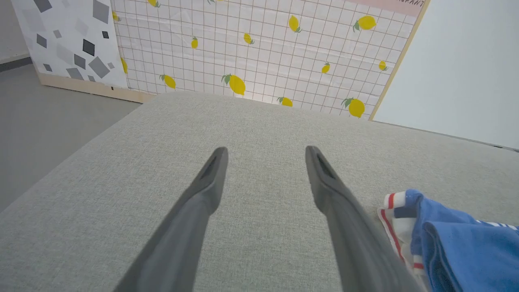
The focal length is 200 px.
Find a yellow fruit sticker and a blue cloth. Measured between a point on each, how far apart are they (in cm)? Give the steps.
Yellow fruit sticker: pixel (365, 23), depth ≈ 75.8 cm
Blue cloth: pixel (467, 248), depth ≈ 15.8 cm
Gap in the image plane ≈ 59.2 cm
Depth gap = 75.8 − 15.8 = 60.0 cm
Straight-line distance = √(gap in the image plane² + depth gap²) = √(59.2² + 60.0²) = 84.3 cm
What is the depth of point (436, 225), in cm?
16.0
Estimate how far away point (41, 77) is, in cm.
103.0
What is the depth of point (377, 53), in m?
0.810
